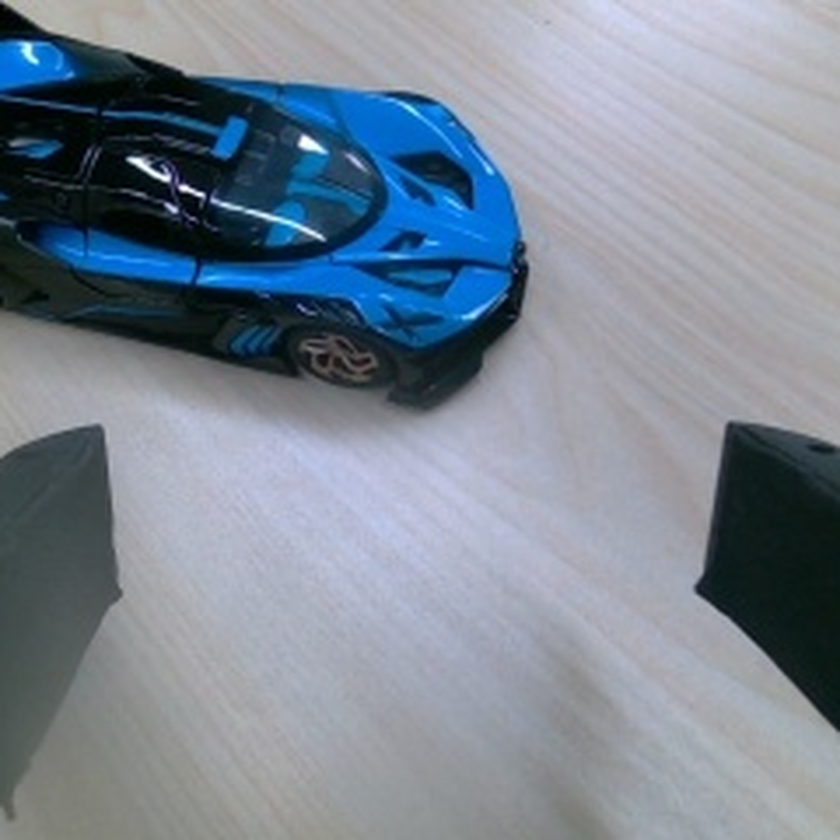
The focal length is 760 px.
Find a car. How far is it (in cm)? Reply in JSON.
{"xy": [264, 222], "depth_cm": 14.8}
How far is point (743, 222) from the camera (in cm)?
18.2
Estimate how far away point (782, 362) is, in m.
0.16
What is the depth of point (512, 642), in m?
0.14
